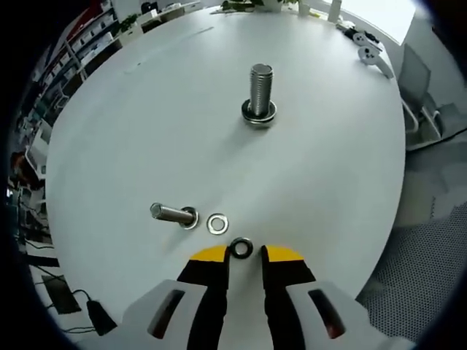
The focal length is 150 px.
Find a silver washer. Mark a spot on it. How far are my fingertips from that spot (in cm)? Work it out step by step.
Where the fingertips would meet: at (240, 237), depth ≈ 12.4 cm
Silver washer: at (221, 216), depth ≈ 12.9 cm
Ahead = object depth − fingertip depth = 12.9 − 12.4 = 0.5 cm
Right of the fingertips ≈ -1.6 cm
Down from the fingertips ≈ -1.7 cm
Distance = √(ahead² + right² + down²) = √(0.5² + (-1.6)² + (-1.7)²) = 2.4 cm
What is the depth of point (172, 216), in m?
0.092
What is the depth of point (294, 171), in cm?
14.0
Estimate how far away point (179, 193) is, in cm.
13.7
